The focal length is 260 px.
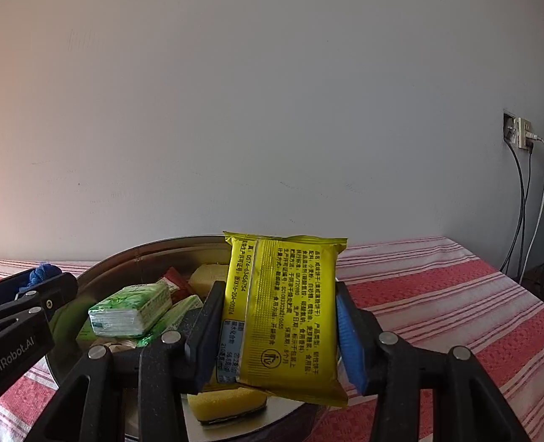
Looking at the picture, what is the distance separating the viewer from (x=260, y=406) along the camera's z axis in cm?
14.5

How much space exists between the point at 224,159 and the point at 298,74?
0.172 meters

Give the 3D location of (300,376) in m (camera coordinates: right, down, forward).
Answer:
(0.010, 0.056, 0.081)

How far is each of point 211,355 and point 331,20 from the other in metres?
0.445

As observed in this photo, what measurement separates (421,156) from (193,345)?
0.473m

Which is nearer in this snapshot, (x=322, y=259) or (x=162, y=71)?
(x=322, y=259)

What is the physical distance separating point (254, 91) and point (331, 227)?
0.824 ft

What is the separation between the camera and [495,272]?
0.303 metres

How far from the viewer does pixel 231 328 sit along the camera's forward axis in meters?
0.091

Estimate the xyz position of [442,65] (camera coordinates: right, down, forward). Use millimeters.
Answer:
(322, -293, 345)

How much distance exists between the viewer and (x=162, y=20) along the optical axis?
0.289 metres

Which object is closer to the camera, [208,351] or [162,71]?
[208,351]

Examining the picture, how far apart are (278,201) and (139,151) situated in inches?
9.38

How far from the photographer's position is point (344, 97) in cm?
36.1

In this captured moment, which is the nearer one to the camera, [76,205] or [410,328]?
[410,328]

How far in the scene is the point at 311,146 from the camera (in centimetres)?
38.4

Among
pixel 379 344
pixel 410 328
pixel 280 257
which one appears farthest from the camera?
pixel 410 328

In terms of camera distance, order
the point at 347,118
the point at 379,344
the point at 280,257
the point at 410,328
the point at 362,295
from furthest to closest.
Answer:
the point at 347,118 → the point at 362,295 → the point at 410,328 → the point at 280,257 → the point at 379,344

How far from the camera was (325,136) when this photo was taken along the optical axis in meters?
0.380

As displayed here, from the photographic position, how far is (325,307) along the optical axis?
3.81 inches

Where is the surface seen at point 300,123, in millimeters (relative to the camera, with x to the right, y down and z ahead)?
(42, -147, 370)

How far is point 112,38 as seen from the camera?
28.7cm

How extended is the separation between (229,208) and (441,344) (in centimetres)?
34.5
